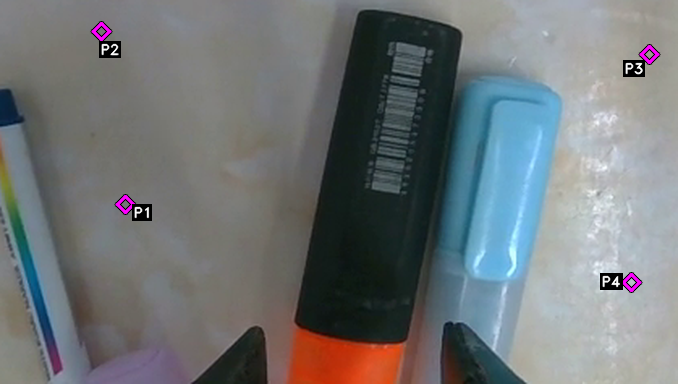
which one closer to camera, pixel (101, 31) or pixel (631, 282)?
pixel (101, 31)
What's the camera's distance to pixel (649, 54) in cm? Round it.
17
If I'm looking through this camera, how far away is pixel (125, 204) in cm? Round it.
17
